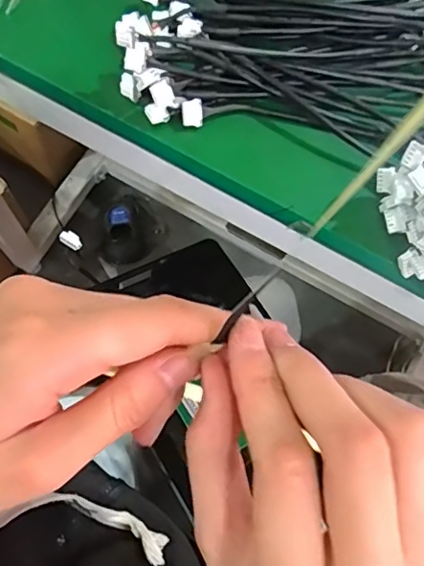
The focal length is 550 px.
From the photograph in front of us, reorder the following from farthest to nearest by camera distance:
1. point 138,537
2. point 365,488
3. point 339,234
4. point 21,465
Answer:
point 138,537
point 339,234
point 21,465
point 365,488

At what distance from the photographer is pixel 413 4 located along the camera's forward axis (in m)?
0.361

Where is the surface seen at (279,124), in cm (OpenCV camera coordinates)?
(4.2, -9.8, 34.3)

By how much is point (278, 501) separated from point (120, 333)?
6.1 centimetres

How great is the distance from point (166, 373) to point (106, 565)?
0.295 metres

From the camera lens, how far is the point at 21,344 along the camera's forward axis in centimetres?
14.6

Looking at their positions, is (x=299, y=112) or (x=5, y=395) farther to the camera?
(x=299, y=112)

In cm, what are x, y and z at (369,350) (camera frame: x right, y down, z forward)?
(31.7, 13.5, 111.0)

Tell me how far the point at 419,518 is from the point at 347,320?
0.986 m

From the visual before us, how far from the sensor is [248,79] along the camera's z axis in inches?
13.28

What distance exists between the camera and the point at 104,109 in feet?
1.103

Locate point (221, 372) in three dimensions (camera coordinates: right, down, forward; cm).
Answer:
(0.3, 2.6, 16.3)

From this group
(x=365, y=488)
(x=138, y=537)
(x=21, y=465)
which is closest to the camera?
(x=365, y=488)

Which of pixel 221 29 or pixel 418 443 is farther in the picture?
pixel 221 29

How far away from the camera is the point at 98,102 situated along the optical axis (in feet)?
1.107

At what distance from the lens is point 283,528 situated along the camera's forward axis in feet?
0.445

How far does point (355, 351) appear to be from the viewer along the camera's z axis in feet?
3.678

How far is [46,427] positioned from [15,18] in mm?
302

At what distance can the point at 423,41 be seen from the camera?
0.355m

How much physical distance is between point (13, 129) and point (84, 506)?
2.621ft

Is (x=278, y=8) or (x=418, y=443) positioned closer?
(x=418, y=443)

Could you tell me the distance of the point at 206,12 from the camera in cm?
34.4

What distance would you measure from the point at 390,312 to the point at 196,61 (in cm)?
83.7
